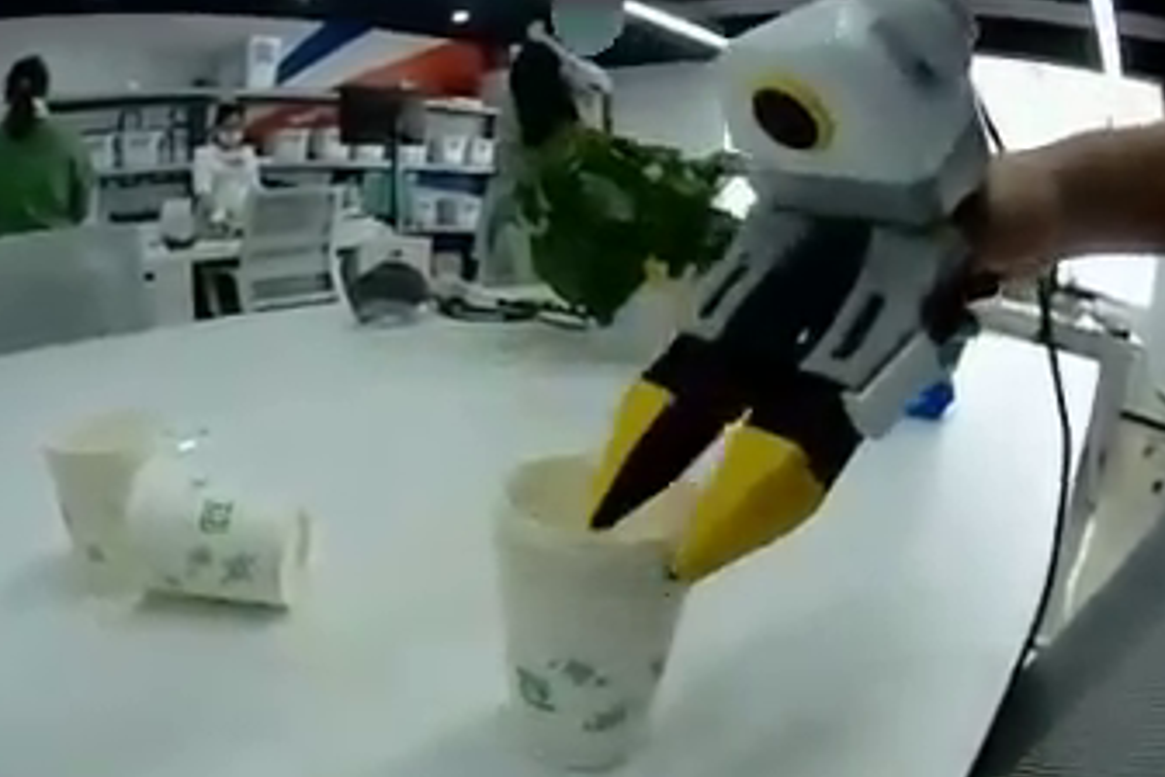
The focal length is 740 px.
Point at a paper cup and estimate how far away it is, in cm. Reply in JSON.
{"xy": [591, 601], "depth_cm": 22.4}
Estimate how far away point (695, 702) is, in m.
0.302
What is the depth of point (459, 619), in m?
0.359
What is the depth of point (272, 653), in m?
0.321
